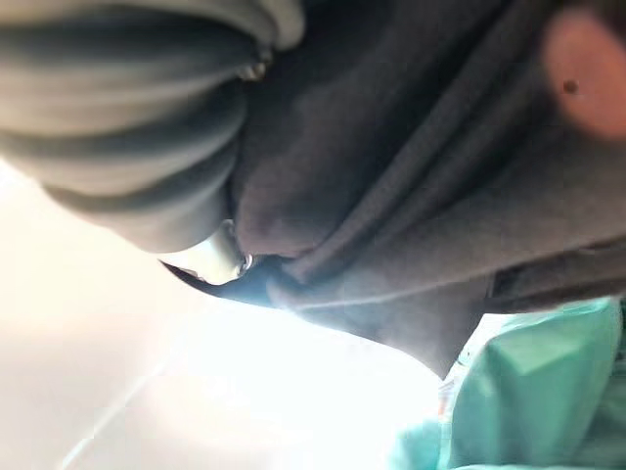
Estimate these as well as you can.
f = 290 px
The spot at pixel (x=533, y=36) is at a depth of 6 cm.
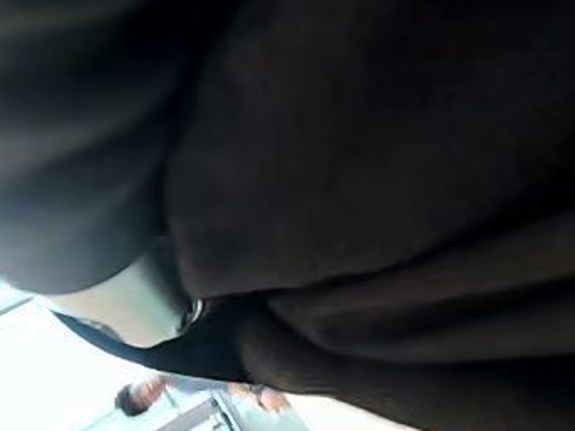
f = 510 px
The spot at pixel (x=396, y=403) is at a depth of 8 cm.
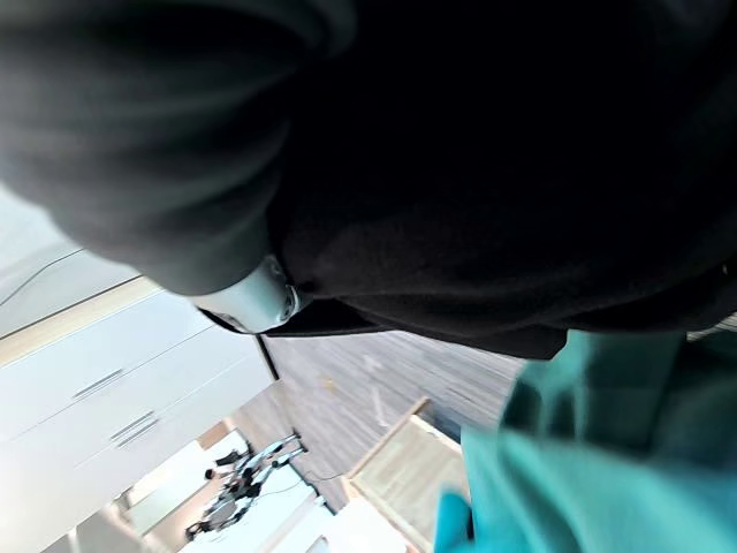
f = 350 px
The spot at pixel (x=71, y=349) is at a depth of 147 cm.
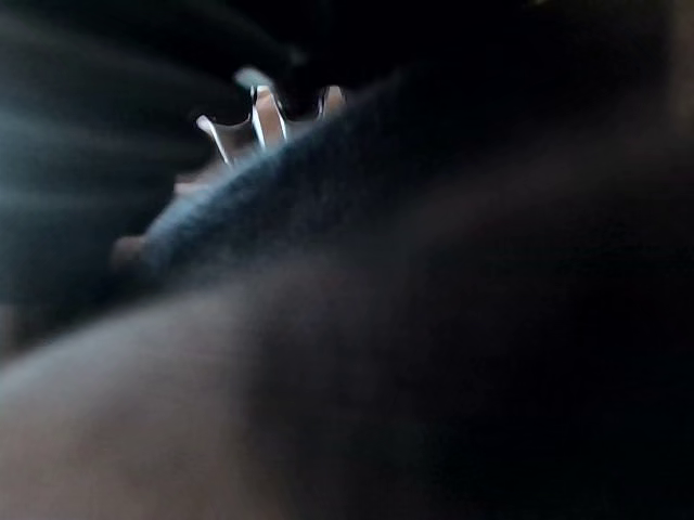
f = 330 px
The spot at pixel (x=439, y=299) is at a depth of 6 cm.
